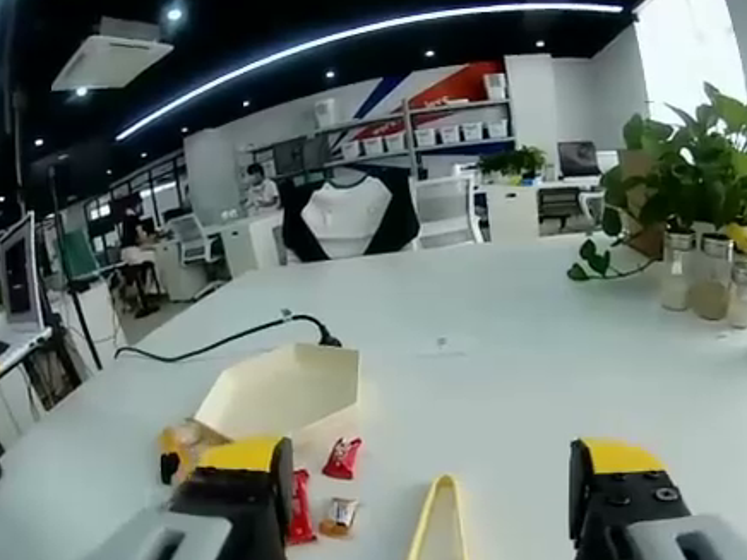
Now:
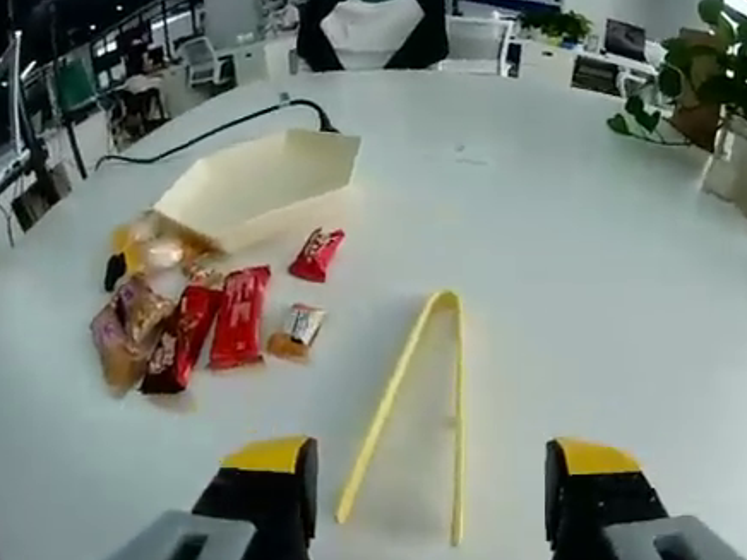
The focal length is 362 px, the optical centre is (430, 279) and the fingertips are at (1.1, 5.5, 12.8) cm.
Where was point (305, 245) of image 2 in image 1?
[332, 453]
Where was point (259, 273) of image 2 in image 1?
[300, 476]
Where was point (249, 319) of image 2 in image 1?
[300, 511]
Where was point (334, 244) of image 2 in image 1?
[355, 449]
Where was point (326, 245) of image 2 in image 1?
[349, 451]
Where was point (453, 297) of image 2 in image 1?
[449, 478]
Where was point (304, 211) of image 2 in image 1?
[325, 425]
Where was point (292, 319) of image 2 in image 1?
[334, 509]
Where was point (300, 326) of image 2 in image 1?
[341, 513]
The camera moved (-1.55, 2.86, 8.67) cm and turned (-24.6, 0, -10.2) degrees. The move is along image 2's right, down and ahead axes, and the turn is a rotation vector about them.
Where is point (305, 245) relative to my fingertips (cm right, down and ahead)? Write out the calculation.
In image 1: (332, 453)
Lens distortion: too large to triangulate
Estimated depth ~ 24.6 cm
Right of the camera ~ -8.9 cm
Down from the camera ~ -2.4 cm
Offset = (right, down, depth) - fingertips = (-8.9, -2.4, 24.6) - (1.1, 5.5, 12.8) = (-10.0, -7.9, 11.8) cm
Would the fingertips close on that exact spot? no
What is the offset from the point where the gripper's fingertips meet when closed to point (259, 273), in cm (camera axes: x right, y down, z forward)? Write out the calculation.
In image 1: (300, 476)
Lens distortion: too large to triangulate
Estimated depth ~ 23.0 cm
Right of the camera ~ -11.8 cm
Down from the camera ~ -0.5 cm
Offset = (right, down, depth) - fingertips = (-11.8, -0.5, 23.0) - (1.1, 5.5, 12.8) = (-12.9, -6.0, 10.2) cm
Would the fingertips close on that exact spot? no
